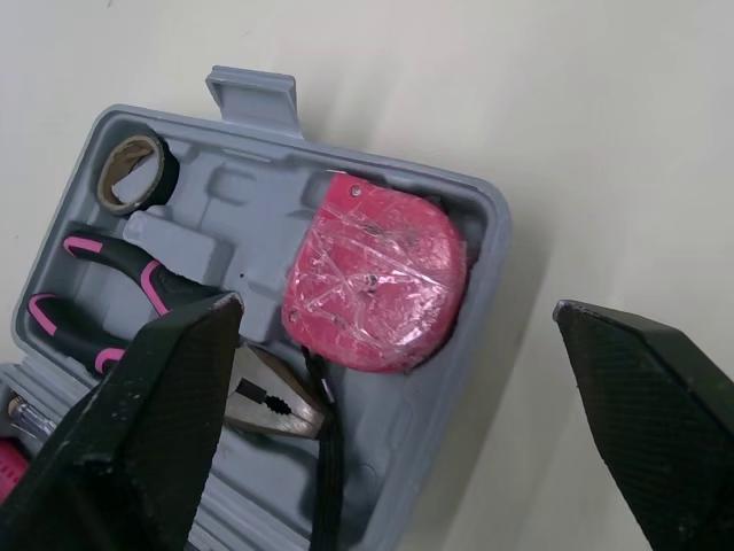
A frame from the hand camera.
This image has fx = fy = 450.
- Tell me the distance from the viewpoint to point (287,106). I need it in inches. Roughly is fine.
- About 6 inches.
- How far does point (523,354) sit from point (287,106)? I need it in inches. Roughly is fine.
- Around 4 inches, point to point.
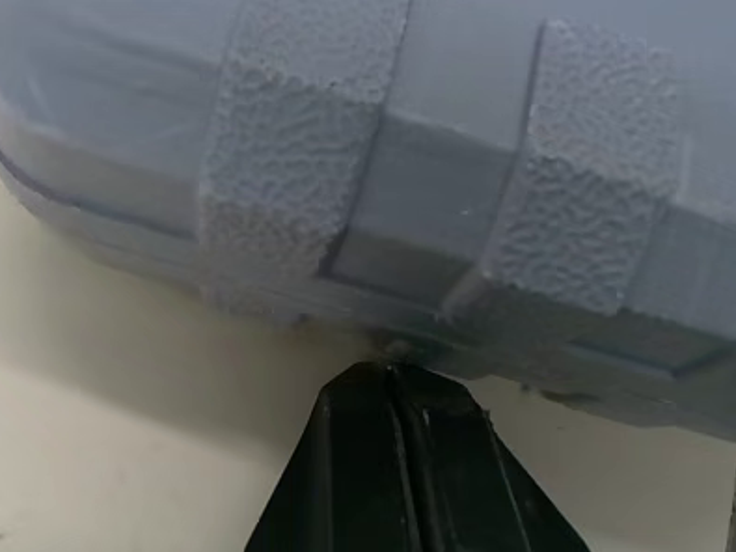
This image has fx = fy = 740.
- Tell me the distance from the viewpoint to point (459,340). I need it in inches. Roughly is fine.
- About 3 inches.
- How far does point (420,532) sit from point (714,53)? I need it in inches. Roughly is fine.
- Around 2 inches, point to point.
